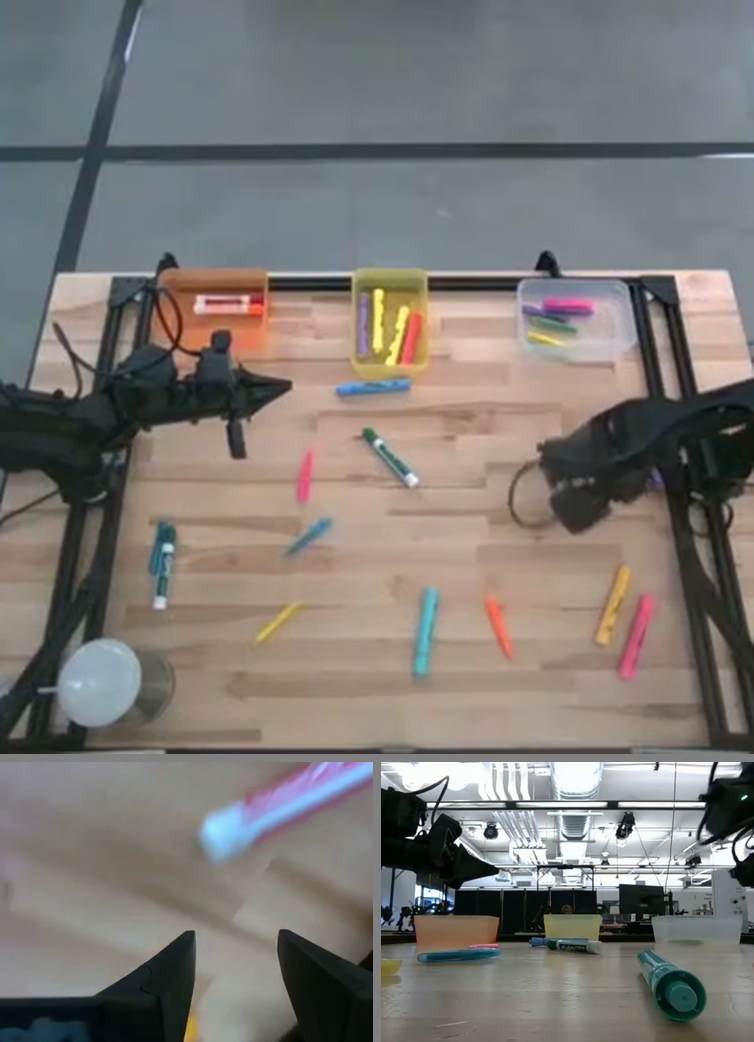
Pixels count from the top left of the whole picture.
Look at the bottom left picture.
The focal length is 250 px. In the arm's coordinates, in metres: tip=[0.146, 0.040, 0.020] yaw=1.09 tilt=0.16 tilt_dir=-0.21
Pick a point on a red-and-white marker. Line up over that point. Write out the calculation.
Red-and-white marker: at (297, 805)
Going straight down, the gripper lands at: (235, 909)
Gap right in the image: about 0.020 m
Gap up in the image: about 0.054 m
Image right, in the arm's axes = (cos(yaw), sin(yaw)) = (cos(1.09), sin(1.09)) = (0.462, 0.887)
Image up, in the arm's axes = (-sin(yaw), cos(yaw)) = (-0.887, 0.462)
Move = gap right * image right + gap up * image up = 0.020 * (0.462, 0.887) + 0.054 * (-0.887, 0.462) = (-0.039, 0.043) m
New position = tip + move = (0.146, 0.040) + (-0.039, 0.043) = (0.107, 0.083) m
Distance to move = sqrt((-0.039)^2 + 0.043^2) = 0.058 m
Lined up to begin with (within 0.02 m)? 0.058 >= 0.02, so no
